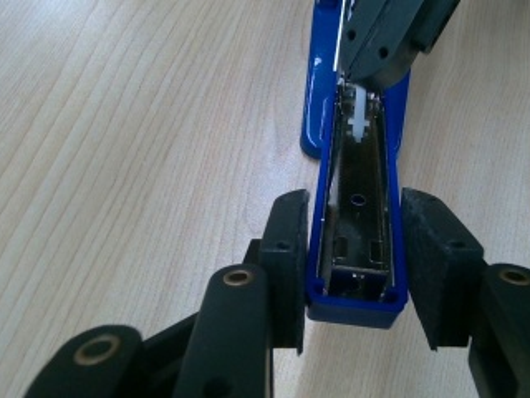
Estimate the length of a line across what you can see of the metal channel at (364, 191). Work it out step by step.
Real size: about 1.5 cm
Endpoints: (328, 191), (388, 191)
Size in the image = 388 - 328 = 60 px
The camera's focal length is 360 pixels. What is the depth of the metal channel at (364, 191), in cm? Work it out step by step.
Distance from the camera = focal length * real size / size in the image = 360 * 1.5 / 60 = 9.0 cm
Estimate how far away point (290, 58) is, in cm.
19.8
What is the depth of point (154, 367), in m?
0.063
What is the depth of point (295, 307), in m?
0.075
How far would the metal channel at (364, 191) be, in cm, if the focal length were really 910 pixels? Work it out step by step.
Distance from the camera = focal length * real size / size in the image = 910 * 1.5 / 60 = 22.8 cm
